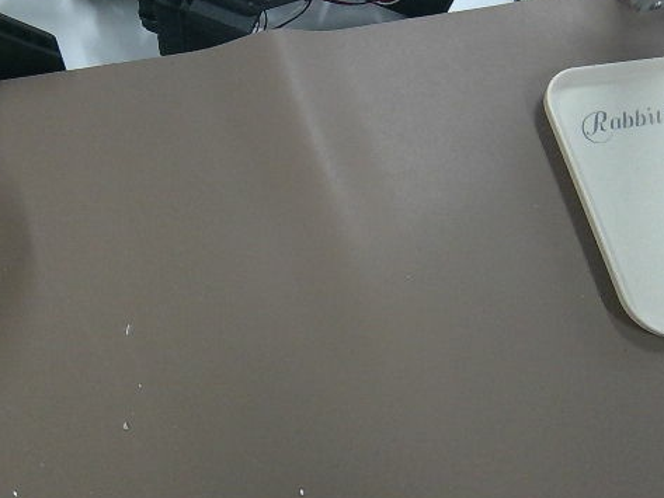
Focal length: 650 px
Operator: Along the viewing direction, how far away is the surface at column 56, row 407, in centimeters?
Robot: 38.4
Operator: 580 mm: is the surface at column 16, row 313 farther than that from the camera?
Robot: nope
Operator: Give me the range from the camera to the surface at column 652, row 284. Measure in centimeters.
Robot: 48.4
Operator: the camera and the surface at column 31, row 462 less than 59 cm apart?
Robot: yep
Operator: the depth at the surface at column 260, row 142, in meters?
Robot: 0.472
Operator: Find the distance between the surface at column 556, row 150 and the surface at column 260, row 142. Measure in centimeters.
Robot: 22.8
